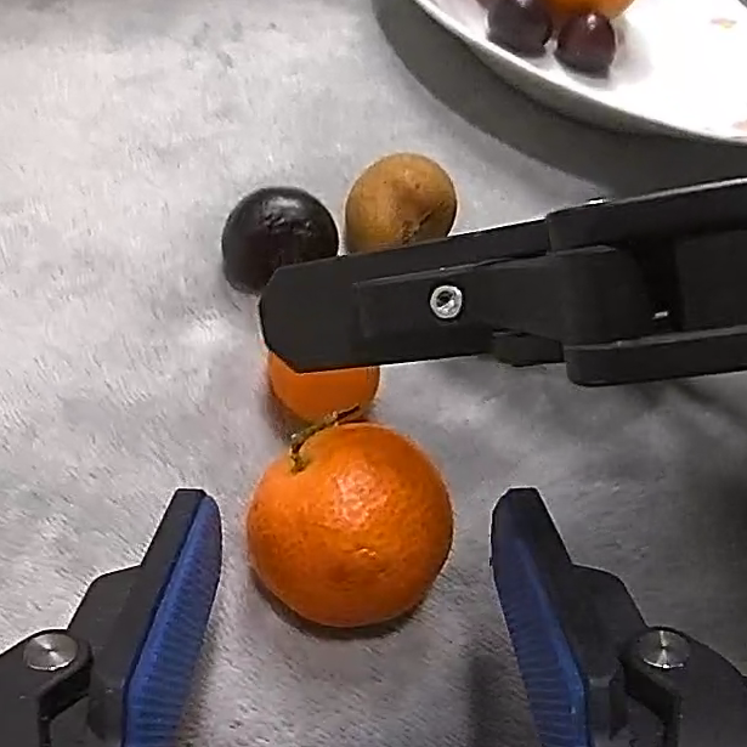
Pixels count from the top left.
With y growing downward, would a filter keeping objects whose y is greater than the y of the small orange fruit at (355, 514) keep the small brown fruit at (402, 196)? no
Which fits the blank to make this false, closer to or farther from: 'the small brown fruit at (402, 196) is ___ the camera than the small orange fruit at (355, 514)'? closer to
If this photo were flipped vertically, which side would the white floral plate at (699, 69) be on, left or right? right
